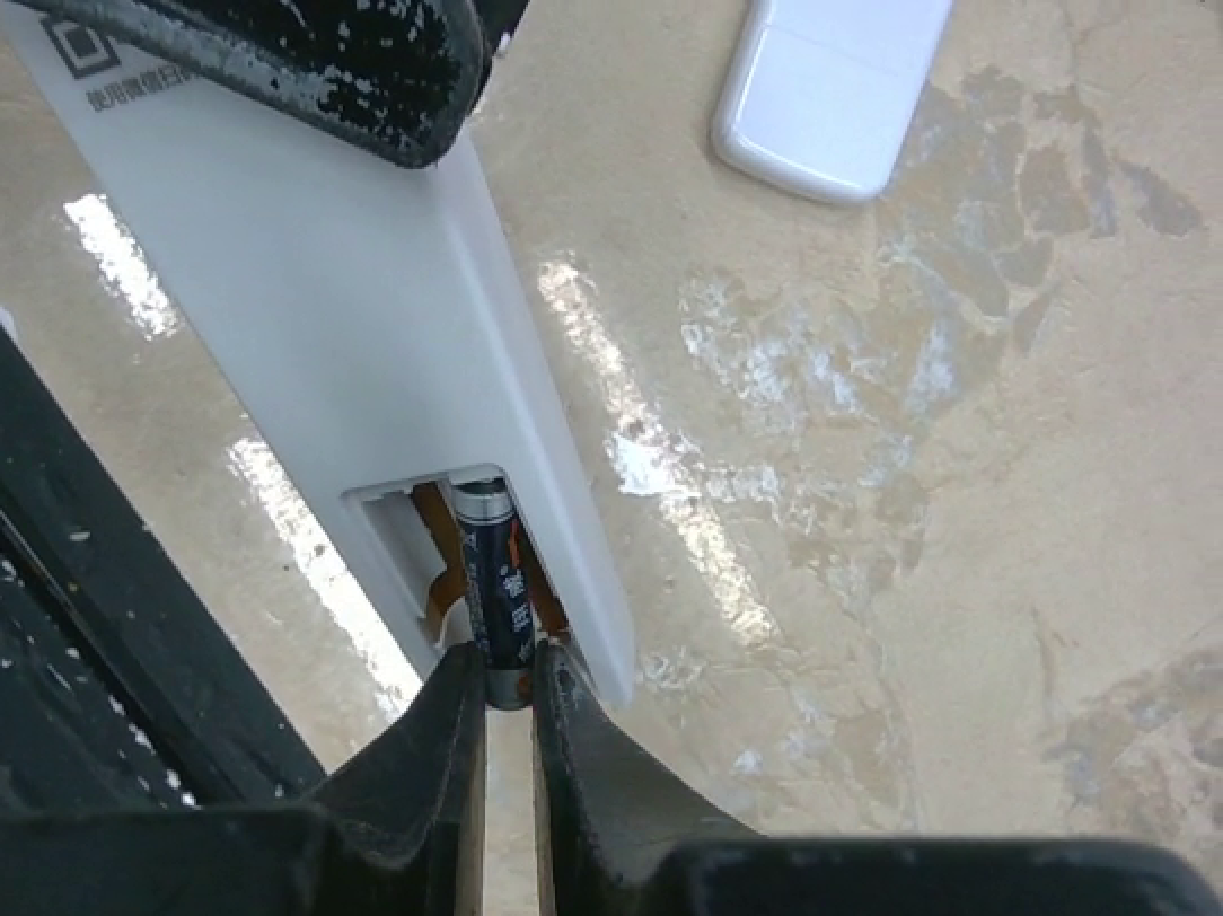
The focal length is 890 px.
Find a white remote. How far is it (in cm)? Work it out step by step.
Position in the image: (829, 73)
Endpoints: (738, 52), (913, 110)
Apparent span = √((913 − 738)² + (110 − 52)²) = 184 px
True span ≈ 5.3 cm
Depth = focal length × true span / apparent span = 890 × 5.3 / 184 = 25.6 cm
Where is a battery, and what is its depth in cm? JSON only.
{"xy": [497, 599], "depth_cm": 13.3}
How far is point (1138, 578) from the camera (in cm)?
30.9
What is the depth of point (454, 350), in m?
0.101
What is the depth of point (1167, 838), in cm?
33.4
